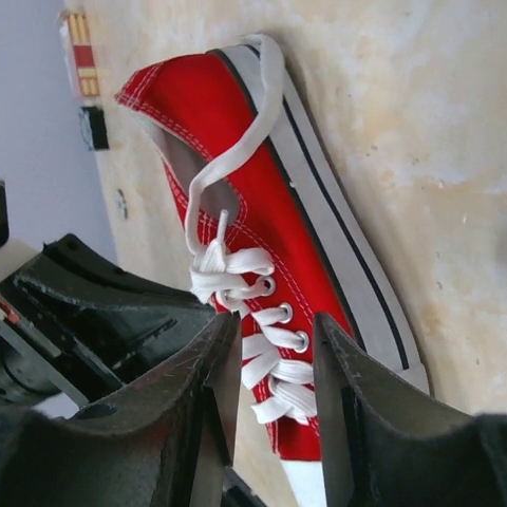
does the red canvas shoe at column 284, row 266 sit more than 5 cm away from the gripper's straight-ahead line? Write 1 for yes and 0 for no.
0
Judging by the photo, are the gripper fingertips left of the white shoelace at column 219, row 268 or right of it?
right
